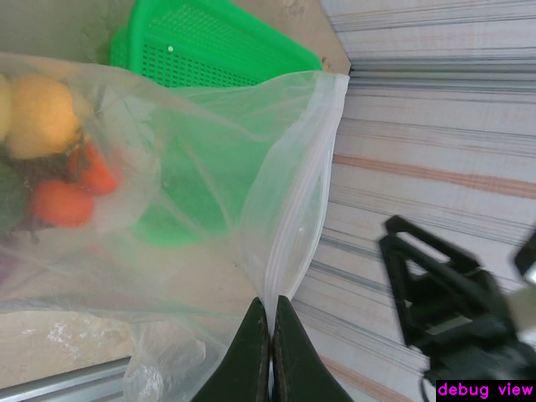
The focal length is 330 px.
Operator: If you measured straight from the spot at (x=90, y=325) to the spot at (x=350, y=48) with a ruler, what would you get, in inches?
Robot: 32.9 in
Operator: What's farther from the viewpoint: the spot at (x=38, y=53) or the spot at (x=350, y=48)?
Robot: The spot at (x=350, y=48)
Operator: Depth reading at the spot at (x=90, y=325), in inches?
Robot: 15.8 in
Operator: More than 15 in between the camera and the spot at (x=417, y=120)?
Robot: Yes
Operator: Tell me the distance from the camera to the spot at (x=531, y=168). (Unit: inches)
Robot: 27.1 in
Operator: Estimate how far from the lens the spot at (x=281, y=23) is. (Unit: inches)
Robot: 23.3 in
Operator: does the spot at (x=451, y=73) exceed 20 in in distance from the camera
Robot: Yes
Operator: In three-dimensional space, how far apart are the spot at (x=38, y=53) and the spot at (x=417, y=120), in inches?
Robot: 31.4 in
